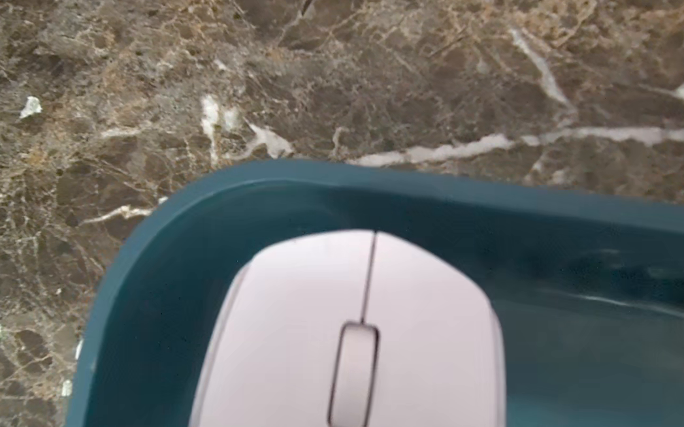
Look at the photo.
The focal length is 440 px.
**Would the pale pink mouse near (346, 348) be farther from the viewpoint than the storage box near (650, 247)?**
Nope.

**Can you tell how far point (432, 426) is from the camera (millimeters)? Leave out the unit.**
74

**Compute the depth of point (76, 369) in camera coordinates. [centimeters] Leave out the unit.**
10.6

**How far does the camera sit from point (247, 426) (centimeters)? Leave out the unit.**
7.3

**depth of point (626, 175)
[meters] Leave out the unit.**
0.162

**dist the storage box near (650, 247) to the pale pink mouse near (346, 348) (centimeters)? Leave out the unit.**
8.2

